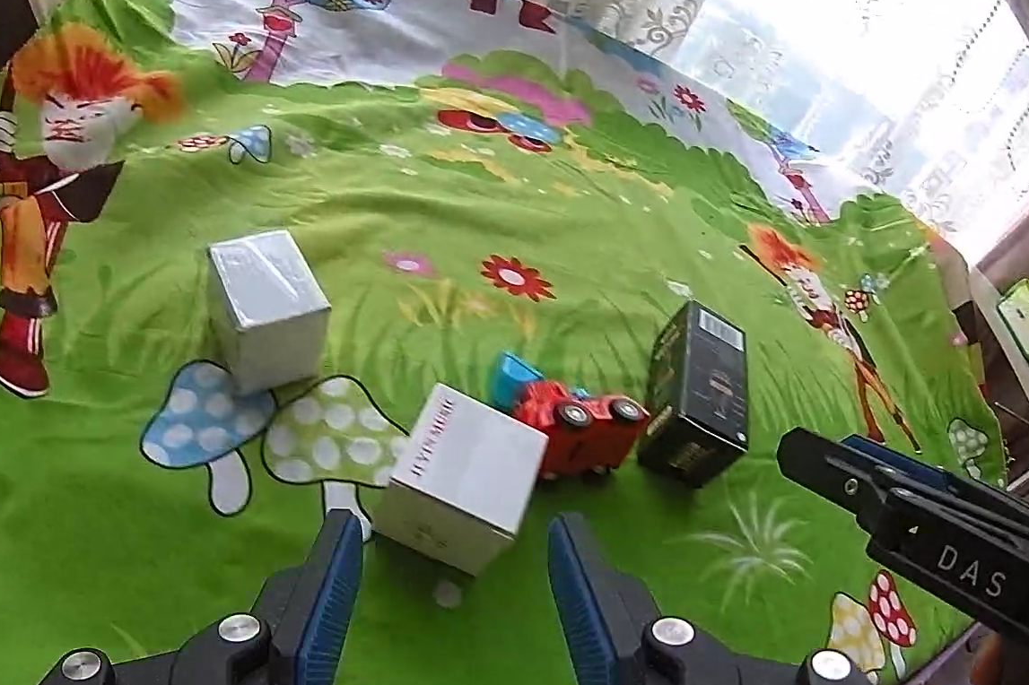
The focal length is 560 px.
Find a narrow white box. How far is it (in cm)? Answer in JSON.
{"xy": [463, 477], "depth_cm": 16.1}
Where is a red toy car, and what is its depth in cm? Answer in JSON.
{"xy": [588, 432], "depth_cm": 20.4}
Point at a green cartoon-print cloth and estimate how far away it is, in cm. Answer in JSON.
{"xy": [24, 464], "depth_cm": 14.7}
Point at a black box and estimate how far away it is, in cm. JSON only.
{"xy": [693, 437], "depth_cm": 21.9}
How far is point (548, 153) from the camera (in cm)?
40.4
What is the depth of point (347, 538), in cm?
10.6
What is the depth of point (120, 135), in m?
0.256
